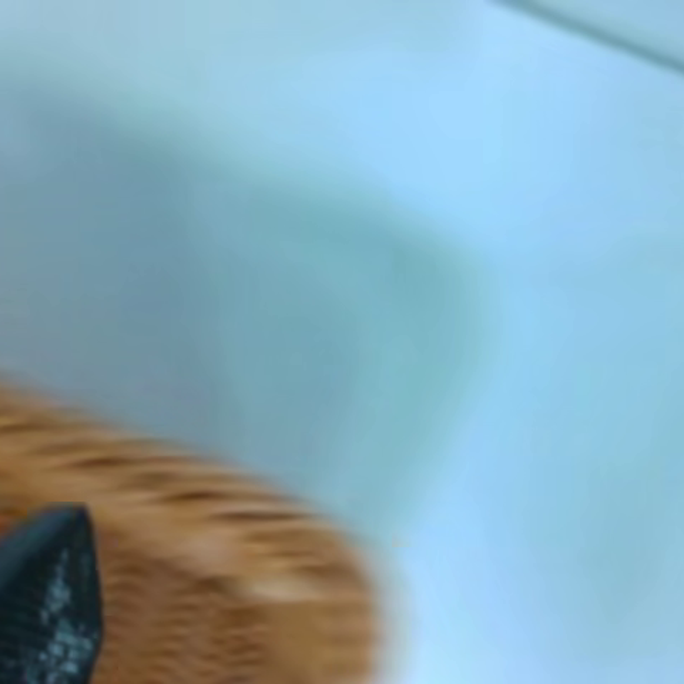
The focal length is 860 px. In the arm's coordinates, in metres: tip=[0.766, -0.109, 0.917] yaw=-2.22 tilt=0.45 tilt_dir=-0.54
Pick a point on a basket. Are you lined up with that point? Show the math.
Basket: pixel (151, 572)
Going straight down, the gripper lands at: (430, 463)
Offset right in the image ≈ -0.093 m
Offset up in the image ≈ -0.033 m
Image right, in the arm's axes = (cos(yaw), sin(yaw)) = (cos(-2.22), sin(-2.22)) = (-0.605, -0.797)
Image up, in the arm's axes = (-sin(yaw), cos(yaw)) = (0.797, -0.605)
Move = offset right * image right + offset up * image up = -0.093 * (-0.605, -0.797) + (-0.033) * (0.797, -0.605) = (0.030, 0.094) m
Goal = tip + move = (0.766, -0.109) + (0.030, 0.094) = (0.796, -0.015) m
Length of the move = sqrt(0.030^2 + 0.094^2) = 0.099 m
Lined up (within 0.02 m)? 0.099 >= 0.02, so no
